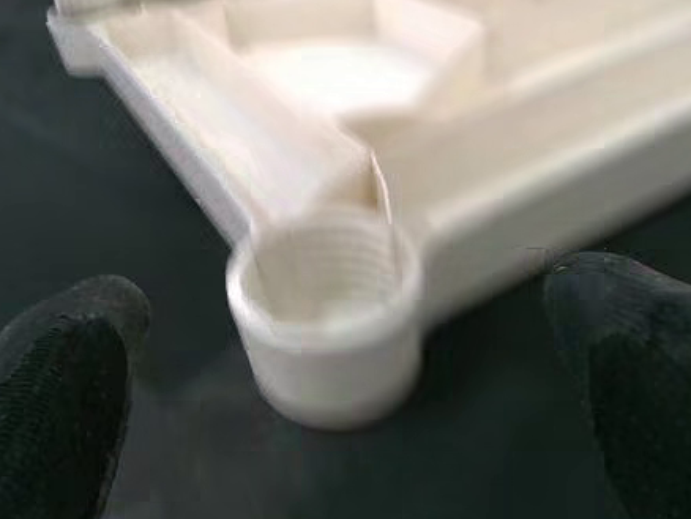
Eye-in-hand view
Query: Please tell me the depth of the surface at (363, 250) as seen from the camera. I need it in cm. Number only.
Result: 19
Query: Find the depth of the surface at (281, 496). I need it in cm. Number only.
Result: 18
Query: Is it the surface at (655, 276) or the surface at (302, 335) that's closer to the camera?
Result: surface at (655, 276)
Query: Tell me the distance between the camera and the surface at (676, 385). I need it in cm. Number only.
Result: 7
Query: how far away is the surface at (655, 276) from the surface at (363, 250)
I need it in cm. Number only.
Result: 11
